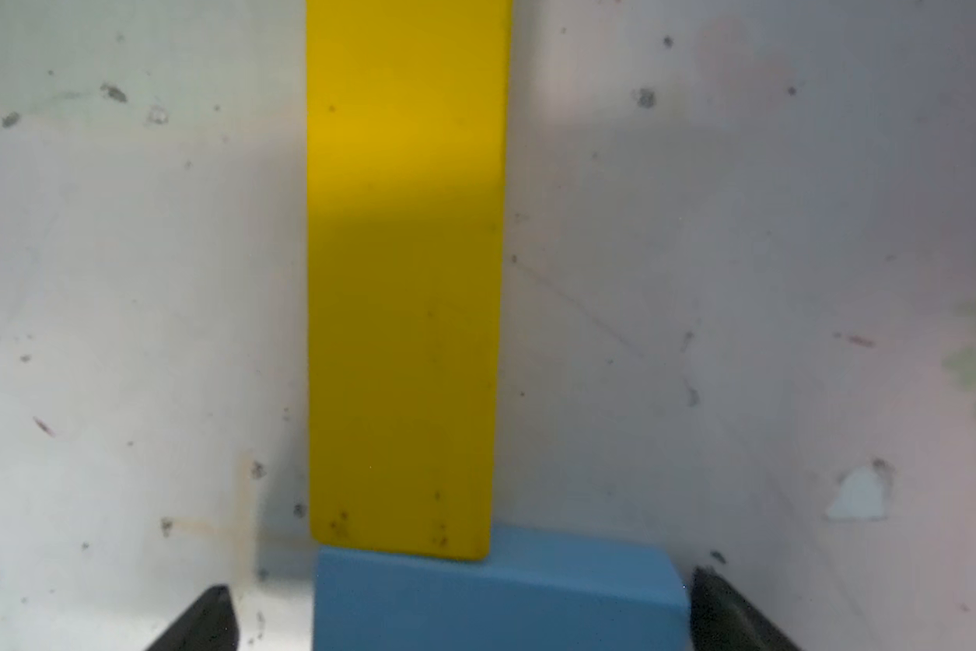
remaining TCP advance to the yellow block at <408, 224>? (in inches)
0.4 in forward.
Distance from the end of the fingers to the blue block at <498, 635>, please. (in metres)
0.014 m.
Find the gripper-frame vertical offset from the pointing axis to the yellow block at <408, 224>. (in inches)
2.5 in up.
